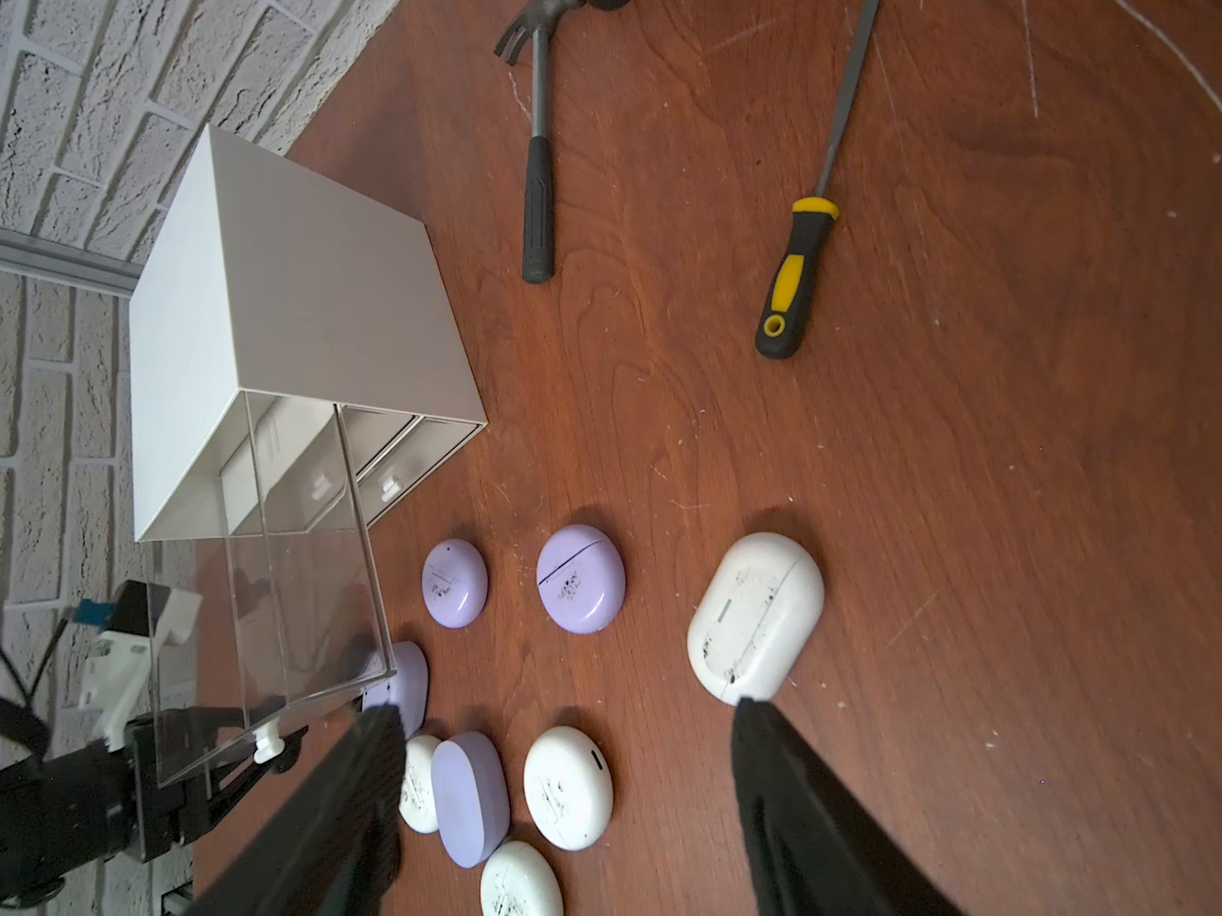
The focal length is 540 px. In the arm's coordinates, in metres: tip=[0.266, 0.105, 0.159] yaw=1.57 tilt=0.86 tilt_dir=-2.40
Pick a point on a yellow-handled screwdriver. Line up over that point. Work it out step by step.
Yellow-handled screwdriver: at (786, 310)
Spot straight below the gripper: (795, 619)
Error right in the image ≈ 0.000 m
Error up in the image ≈ 0.112 m
Image right, in the arm's axes = (cos(yaw), sin(yaw)) = (cos(1.57), sin(1.57)) = (0.001, 1.000)
Image up, in the arm's axes = (-sin(yaw), cos(yaw)) = (-1.000, 0.001)
Move = error right × image right + error up × image up = 0.000 × (0.001, 1.000) + 0.112 × (-1.000, 0.001) = (-0.112, 0.000) m
Target = tip + move = (0.266, 0.105) + (-0.112, 0.000) = (0.154, 0.105) m
Length of the move = √((-0.112)² + 0.000²) = 0.112 m
Lined up before moving (within 0.02 m)? 0.112 ≥ 0.02, so no
